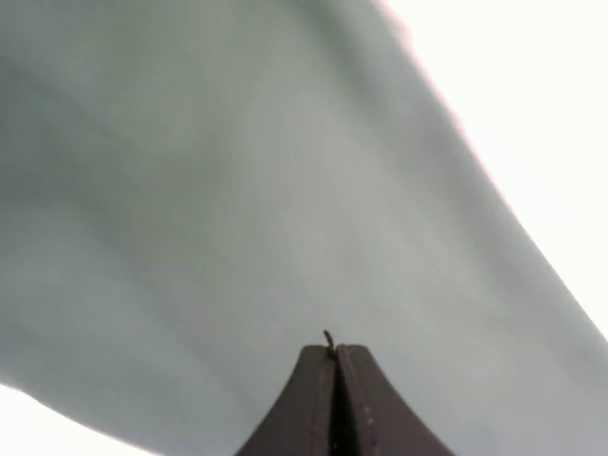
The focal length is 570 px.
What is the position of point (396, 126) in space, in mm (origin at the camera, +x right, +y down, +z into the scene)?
(34, -37, 209)

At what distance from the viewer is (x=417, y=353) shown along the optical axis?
225 mm

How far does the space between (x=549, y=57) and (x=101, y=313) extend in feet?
0.633

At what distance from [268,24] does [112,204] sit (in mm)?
88

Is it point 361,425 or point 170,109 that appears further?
point 170,109

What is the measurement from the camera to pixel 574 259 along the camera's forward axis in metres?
0.216

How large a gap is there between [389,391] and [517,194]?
5.57 inches

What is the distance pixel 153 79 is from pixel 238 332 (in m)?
0.100

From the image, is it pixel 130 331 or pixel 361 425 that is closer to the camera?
pixel 361 425

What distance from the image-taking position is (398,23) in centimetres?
20.3

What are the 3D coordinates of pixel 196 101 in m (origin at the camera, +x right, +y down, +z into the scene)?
(-0.039, -0.046, 0.212)

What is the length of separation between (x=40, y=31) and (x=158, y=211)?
0.073 meters

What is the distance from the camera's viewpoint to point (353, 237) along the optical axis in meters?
0.218

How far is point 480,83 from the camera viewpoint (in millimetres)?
205

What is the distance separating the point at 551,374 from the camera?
0.226 m

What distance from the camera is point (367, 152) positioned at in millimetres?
212

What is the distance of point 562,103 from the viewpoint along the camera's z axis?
0.671 feet

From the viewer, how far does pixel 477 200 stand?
213 mm

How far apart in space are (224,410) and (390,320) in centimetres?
7.7

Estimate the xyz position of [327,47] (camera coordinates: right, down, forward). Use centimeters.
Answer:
(0.8, -6.4, 20.5)
